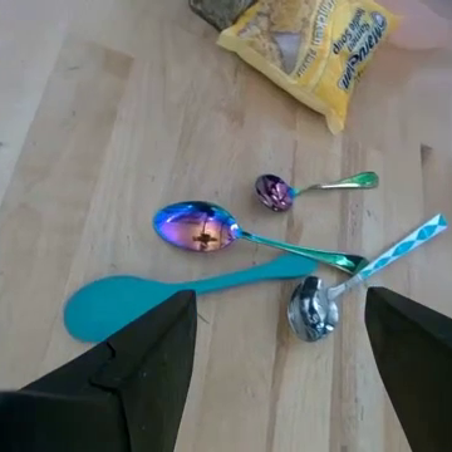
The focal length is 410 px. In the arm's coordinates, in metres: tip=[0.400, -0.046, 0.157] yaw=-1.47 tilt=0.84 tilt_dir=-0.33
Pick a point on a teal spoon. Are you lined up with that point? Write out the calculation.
Teal spoon: pixel (116, 299)
Spot straight below the gripper: (147, 355)
Offset right in the picture ≈ -0.023 m
Offset up in the picture ≈ 0.029 m
Picture right, in the arm's axes = (cos(yaw), sin(yaw)) = (cos(-1.47), sin(-1.47)) = (0.101, -0.995)
Picture up, in the arm's axes = (-sin(yaw), cos(yaw)) = (0.995, 0.101)
Move = offset right · picture right + offset up · picture up = -0.023 · (0.101, -0.995) + 0.029 · (0.995, 0.101) = (0.027, 0.026) m
Target = tip + move = (0.400, -0.046) + (0.027, 0.026) = (0.427, -0.020) m
Length of the move = √(0.027² + 0.026²) = 0.037 m
Lined up (within 0.02 m)? 0.037 ≥ 0.02, so no
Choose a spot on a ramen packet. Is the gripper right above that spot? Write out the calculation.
Ramen packet: pixel (308, 42)
Spot straight below the gripper: (147, 355)
Offset right in the picture ≈ 0.094 m
Offset up in the picture ≈ 0.237 m
Picture right, in the arm's axes = (cos(yaw), sin(yaw)) = (cos(-1.47), sin(-1.47)) = (0.101, -0.995)
Picture up, in the arm's axes = (-sin(yaw), cos(yaw)) = (0.995, 0.101)
Move = offset right · picture right + offset up · picture up = 0.094 · (0.101, -0.995) + 0.237 · (0.995, 0.101) = (0.245, -0.070) m
Target = tip + move = (0.400, -0.046) + (0.245, -0.070) = (0.645, -0.116) m
Length of the move = √(0.245² + (-0.070)²) = 0.255 m
Lined up (within 0.02 m)? 0.255 ≥ 0.02, so no
